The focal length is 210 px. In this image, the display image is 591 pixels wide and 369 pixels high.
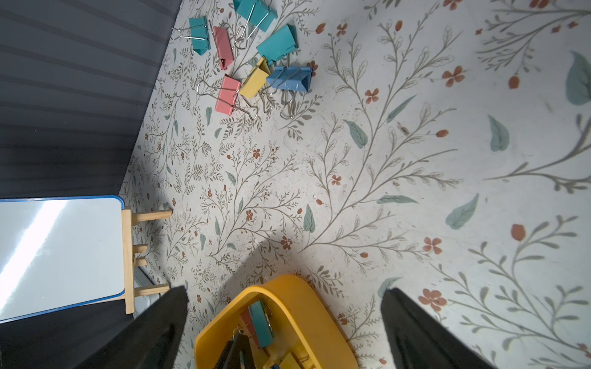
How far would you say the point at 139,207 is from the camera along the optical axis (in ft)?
1.948

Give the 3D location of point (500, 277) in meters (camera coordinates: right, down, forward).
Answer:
(0.165, 0.069, 0.160)

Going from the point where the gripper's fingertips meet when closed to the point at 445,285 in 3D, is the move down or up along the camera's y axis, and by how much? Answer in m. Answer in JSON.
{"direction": "down", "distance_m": 0.034}

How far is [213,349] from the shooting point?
338 mm

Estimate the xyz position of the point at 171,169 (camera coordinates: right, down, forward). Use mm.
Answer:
(-259, -23, 468)

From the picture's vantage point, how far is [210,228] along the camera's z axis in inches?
15.36

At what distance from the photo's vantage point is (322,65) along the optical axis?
0.235 metres

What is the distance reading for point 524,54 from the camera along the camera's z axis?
0.145m

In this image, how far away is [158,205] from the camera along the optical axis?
519mm

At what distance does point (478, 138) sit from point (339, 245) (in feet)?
0.507

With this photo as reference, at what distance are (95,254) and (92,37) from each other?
1.250 ft

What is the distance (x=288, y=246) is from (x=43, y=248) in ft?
1.428

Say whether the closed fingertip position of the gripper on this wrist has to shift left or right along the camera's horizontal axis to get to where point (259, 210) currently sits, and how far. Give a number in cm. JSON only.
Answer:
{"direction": "left", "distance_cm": 4.2}

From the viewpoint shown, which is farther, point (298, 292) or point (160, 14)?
point (160, 14)

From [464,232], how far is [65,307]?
644 millimetres

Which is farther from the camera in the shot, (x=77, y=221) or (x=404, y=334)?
(x=77, y=221)

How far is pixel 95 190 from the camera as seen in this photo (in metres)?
0.668

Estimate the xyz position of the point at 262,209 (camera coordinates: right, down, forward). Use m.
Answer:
(-0.036, 0.040, 0.307)

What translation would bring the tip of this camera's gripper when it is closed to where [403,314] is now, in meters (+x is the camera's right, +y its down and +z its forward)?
(0.044, -0.003, -0.016)

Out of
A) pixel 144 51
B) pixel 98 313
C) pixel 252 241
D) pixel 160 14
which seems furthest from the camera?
pixel 98 313

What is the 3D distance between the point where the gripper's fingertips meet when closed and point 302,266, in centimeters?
18.5

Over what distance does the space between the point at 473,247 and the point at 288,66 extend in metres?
0.251

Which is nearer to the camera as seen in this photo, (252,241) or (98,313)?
(252,241)

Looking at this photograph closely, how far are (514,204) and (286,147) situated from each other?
215 mm

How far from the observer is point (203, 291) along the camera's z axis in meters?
0.421

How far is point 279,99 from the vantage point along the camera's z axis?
0.905 feet

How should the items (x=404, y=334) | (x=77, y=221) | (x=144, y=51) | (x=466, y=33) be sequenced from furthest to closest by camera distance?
1. (x=144, y=51)
2. (x=77, y=221)
3. (x=466, y=33)
4. (x=404, y=334)
